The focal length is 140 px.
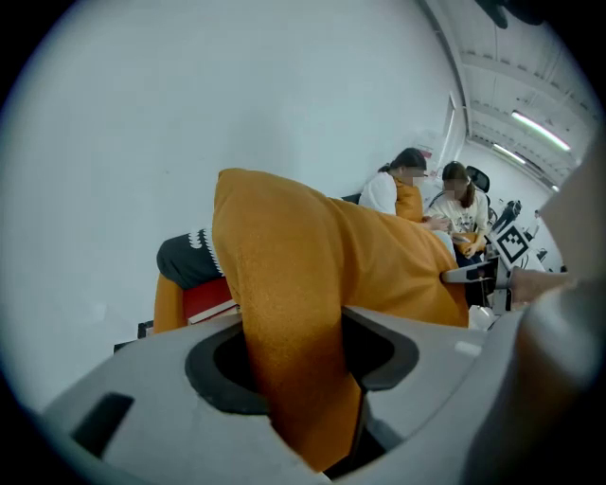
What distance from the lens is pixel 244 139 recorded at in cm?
48.5

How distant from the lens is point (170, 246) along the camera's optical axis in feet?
1.679

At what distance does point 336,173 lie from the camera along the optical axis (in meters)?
0.834

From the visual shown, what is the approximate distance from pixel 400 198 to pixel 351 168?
37.2 cm

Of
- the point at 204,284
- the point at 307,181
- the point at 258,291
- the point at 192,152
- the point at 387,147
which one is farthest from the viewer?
the point at 387,147

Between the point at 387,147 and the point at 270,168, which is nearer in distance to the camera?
the point at 270,168

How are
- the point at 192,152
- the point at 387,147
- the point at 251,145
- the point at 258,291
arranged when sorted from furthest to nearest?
the point at 387,147
the point at 251,145
the point at 192,152
the point at 258,291

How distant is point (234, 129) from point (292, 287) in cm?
63.1

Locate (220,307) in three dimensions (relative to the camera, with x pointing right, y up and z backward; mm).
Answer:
(-344, -288, -521)

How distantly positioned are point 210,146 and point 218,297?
2.058 ft

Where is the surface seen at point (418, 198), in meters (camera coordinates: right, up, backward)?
(0.773, 0.272, -0.776)

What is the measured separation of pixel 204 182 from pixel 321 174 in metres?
0.606

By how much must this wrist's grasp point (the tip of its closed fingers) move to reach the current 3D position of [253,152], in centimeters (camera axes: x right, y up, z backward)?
(-21.4, 42.1, -42.5)

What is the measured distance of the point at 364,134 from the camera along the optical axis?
0.752 meters

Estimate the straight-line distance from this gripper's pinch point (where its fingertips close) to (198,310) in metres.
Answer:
0.629

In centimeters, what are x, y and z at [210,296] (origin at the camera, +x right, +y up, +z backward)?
(-41.0, -25.6, -55.4)

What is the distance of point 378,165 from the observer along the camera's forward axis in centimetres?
98.7

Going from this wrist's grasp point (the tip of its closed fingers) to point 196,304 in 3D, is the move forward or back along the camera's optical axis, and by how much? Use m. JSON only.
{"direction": "forward", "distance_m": 0.393}

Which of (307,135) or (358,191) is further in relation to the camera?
(358,191)

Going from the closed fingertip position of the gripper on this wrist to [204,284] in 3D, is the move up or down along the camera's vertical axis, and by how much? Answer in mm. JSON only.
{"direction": "down", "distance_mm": 168}

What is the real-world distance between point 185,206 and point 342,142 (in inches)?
34.29

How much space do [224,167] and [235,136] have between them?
0.129 m

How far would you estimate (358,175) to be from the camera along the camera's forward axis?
0.939 meters

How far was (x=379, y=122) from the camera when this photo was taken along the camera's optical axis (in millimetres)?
749

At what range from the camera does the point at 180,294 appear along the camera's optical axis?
0.501 metres

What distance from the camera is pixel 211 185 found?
518 mm

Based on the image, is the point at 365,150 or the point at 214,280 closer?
the point at 214,280
